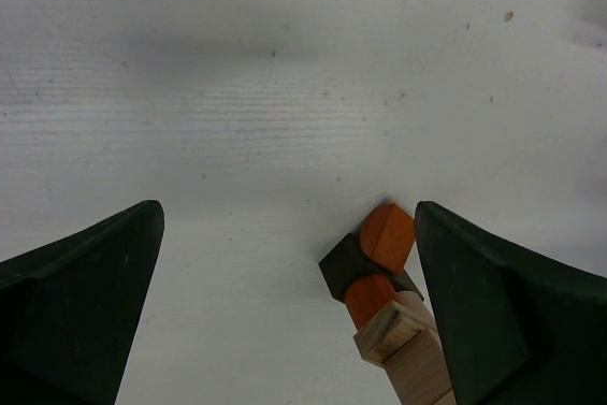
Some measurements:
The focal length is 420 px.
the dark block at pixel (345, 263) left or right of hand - Right
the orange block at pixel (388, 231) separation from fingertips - 0.12 metres
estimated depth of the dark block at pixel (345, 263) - 0.25 metres
